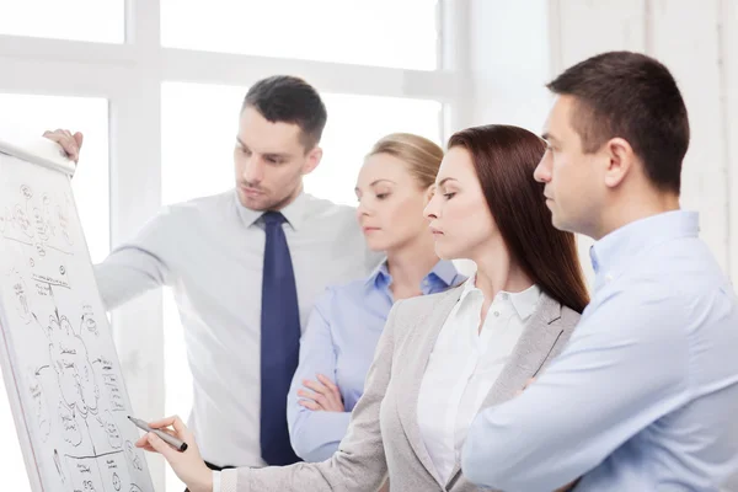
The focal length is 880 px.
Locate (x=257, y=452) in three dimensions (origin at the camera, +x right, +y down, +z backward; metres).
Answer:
(-0.33, 0.61, -2.62)

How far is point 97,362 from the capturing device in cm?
192

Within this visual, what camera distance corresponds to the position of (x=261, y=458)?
2.61m

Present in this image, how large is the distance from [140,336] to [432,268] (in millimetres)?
1069

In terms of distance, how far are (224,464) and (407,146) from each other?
1084 mm

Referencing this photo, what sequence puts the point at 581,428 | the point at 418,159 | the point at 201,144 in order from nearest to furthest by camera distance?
the point at 581,428
the point at 418,159
the point at 201,144

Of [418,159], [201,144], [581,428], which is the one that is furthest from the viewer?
[201,144]

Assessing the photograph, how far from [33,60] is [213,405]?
1.24m

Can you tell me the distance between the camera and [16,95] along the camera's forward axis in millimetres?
2828

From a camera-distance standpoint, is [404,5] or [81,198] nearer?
[81,198]

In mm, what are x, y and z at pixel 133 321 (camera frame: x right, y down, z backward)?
(-788, 253, -2959)

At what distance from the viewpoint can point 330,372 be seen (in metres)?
2.44

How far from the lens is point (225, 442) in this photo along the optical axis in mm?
2627

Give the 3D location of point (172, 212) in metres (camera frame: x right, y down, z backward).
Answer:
(-0.60, -0.10, -2.72)

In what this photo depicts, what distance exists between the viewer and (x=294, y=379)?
2.45 meters

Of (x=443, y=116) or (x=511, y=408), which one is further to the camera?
(x=443, y=116)

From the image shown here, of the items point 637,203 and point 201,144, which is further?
point 201,144

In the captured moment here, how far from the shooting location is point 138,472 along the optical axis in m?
1.92

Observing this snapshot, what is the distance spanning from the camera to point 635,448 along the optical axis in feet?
4.47

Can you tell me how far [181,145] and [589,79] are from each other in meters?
1.98

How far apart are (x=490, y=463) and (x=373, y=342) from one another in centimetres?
115

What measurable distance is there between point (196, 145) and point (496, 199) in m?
1.56

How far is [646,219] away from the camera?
4.47ft
